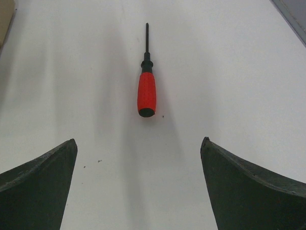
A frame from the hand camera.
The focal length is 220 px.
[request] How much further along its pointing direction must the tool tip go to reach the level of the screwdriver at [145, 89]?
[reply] 10.9 cm
